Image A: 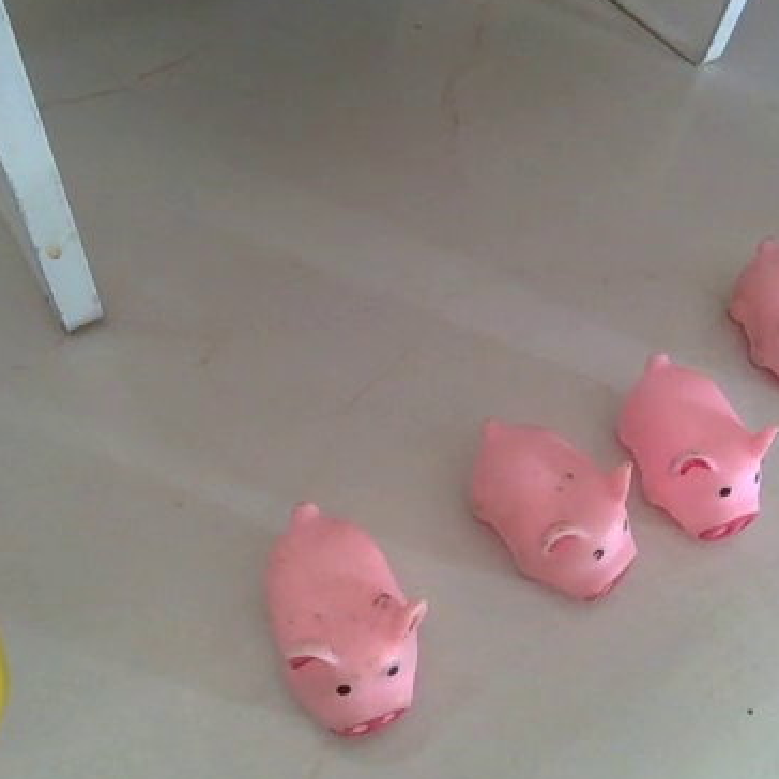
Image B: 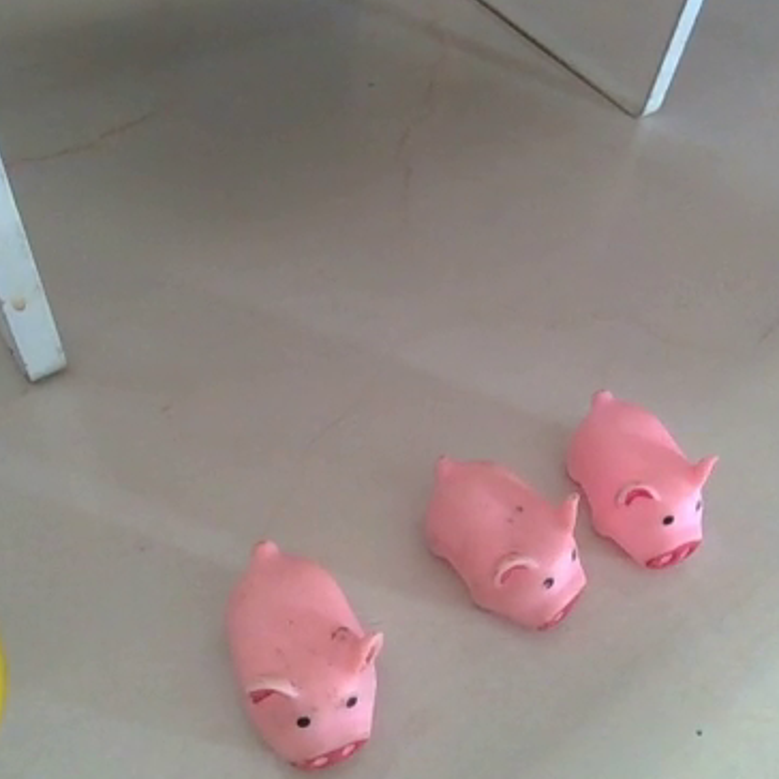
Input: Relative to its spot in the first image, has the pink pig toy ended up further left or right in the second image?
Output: left
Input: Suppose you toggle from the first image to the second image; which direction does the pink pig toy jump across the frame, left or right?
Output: left
